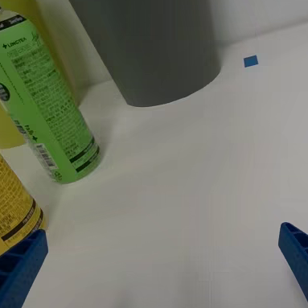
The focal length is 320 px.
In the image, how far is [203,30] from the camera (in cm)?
40.2

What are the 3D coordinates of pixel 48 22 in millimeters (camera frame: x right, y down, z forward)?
(-189, -237, 560)

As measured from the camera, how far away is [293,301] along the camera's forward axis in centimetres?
16.6

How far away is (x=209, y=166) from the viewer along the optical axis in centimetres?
28.5

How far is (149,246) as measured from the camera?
0.23 meters

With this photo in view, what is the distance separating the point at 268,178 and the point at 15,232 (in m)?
0.21

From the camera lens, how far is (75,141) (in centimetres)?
32.8

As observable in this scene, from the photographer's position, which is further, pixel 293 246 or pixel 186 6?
pixel 186 6

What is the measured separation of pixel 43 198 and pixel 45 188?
1.7 cm

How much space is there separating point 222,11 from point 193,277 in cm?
45.8

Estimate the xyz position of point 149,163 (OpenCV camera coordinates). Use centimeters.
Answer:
(-0.4, 1.0, 32.2)

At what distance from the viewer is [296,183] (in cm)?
23.2

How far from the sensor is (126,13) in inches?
14.20

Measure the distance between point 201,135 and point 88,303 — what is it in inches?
7.62

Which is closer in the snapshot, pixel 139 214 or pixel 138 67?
pixel 139 214

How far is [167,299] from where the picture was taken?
0.19m

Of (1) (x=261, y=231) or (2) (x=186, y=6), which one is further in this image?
(2) (x=186, y=6)
